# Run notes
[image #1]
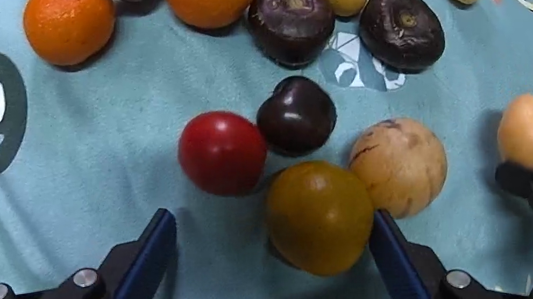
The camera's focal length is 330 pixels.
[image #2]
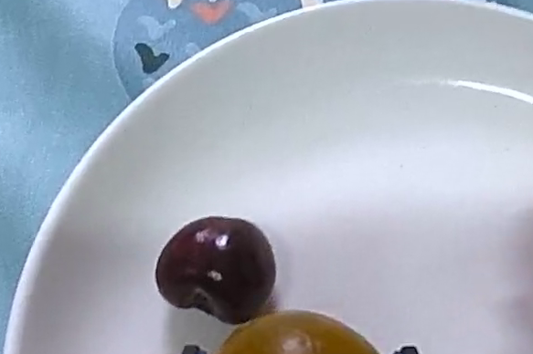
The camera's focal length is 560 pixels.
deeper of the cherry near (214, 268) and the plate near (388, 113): the plate
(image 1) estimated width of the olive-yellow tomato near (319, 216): 3.8 cm
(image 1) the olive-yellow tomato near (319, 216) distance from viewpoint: 10.0 cm
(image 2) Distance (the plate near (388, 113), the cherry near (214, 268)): 8.2 cm
